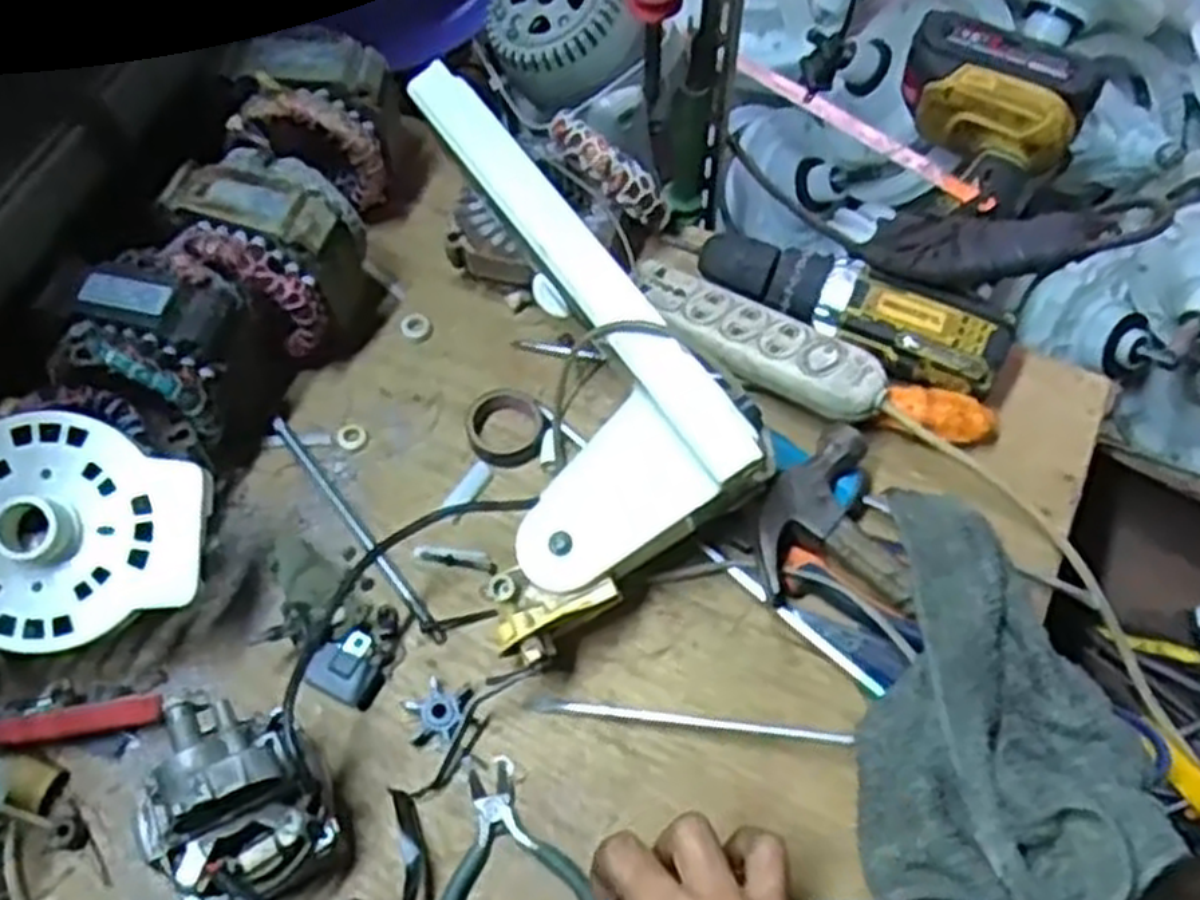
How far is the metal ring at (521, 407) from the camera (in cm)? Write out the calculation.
Opposite edges: (465, 426), (548, 426)
Physical size ≈ 5.1 cm
Size in the image = 548 - 465 = 83 px
Focal length ≈ 1050 px
Depth = focal length * physical size / size in the image = 1050 * 5.1 / 83 = 64.5 cm
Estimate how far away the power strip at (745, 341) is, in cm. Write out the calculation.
Opposite edges: (636, 283), (886, 396)
Physical size ≈ 16.8 cm
Size in the image = sqrt((886 - 636)^2 + (396 - 283)^2) = 274 px
Depth = focal length * physical size / size in the image = 1050 * 16.8 / 274 = 64.4 cm
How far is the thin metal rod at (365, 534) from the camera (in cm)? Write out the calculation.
Opposite edges: (274, 418), (442, 643)
Physical size ≈ 16.3 cm
Size in the image = sqrt((442 - 274)^2 + (643 - 418)^2) = 281 px
Depth = focal length * physical size / size in the image = 1050 * 16.3 / 281 = 60.9 cm
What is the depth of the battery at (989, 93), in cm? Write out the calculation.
Opposite edges: (905, 65), (1081, 127)
Physical size ≈ 11.8 cm
Size in the image = sqrt((1081 - 905)^2 + (127 - 65)^2) = 187 px
Depth = focal length * physical size / size in the image = 1050 * 11.8 / 187 = 66.3 cm
